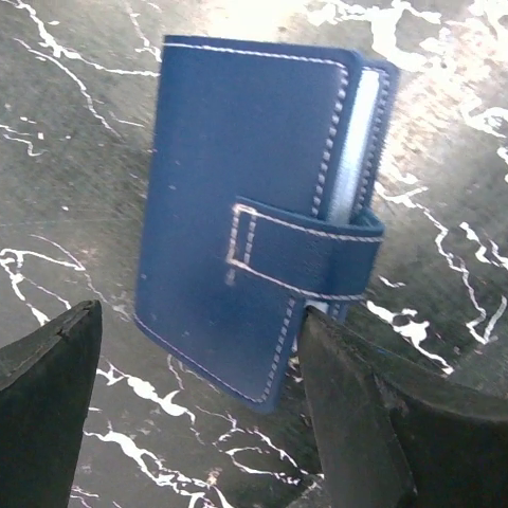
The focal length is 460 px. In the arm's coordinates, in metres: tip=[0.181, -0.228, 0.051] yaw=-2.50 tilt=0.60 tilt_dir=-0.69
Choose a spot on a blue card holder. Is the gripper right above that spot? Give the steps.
Blue card holder: at (264, 233)
Going straight down, the gripper lands at: (197, 312)
Error right in the image ≈ 0.021 m
Error up in the image ≈ 0.030 m
Image right, in the arm's axes = (cos(yaw), sin(yaw)) = (cos(-2.50), sin(-2.50)) = (-0.801, -0.598)
Image up, in the arm's axes = (-sin(yaw), cos(yaw)) = (0.598, -0.801)
Move = error right · image right + error up · image up = 0.021 · (-0.801, -0.598) + 0.030 · (0.598, -0.801) = (0.001, -0.037) m
Target = tip + move = (0.181, -0.228) + (0.001, -0.037) = (0.182, -0.265) m
Distance to move = √(0.001² + (-0.037)²) = 0.037 m
Lined up (within 0.02 m)? 0.037 ≥ 0.02, so no
